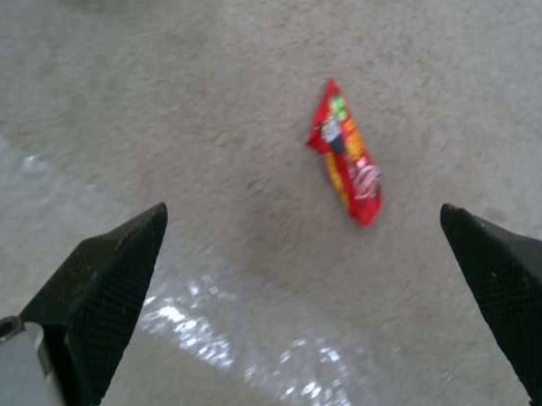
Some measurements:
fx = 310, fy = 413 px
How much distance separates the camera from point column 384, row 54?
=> About 8.9 in.
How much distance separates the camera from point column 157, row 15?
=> About 8.7 in.
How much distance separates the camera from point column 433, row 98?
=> About 8.7 in.
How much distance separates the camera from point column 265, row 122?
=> About 8.6 in.
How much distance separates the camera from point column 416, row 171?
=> About 8.6 in.
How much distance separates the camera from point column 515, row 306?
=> About 3.4 in.
